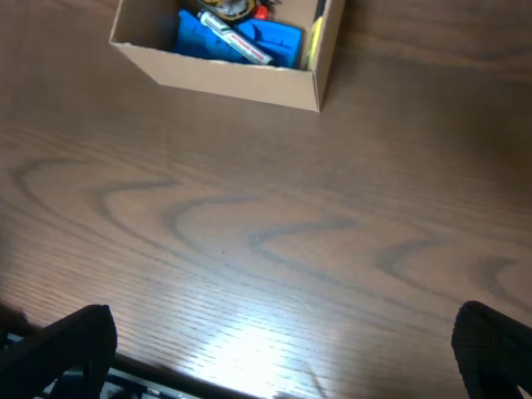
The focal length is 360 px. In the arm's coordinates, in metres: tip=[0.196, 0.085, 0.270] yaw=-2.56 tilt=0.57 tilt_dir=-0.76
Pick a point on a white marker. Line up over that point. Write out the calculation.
White marker: at (251, 53)
Spot straight below the gripper: (320, 266)
Error right in the picture ≈ -0.068 m
Error up in the picture ≈ 0.212 m
Picture right, in the arm's axes = (cos(yaw), sin(yaw)) = (cos(-2.56), sin(-2.56)) = (-0.836, -0.549)
Picture up, in the arm's axes = (-sin(yaw), cos(yaw)) = (0.549, -0.836)
Move = error right · picture right + error up · picture up = -0.068 · (-0.836, -0.549) + 0.212 · (0.549, -0.836) = (0.173, -0.140) m
Target = tip + move = (0.196, 0.085) + (0.173, -0.140) = (0.369, -0.055) m
Length of the move = √(0.173² + (-0.140)²) = 0.223 m
Lined up to begin with (within 0.02 m)? 0.223 ≥ 0.02, so no
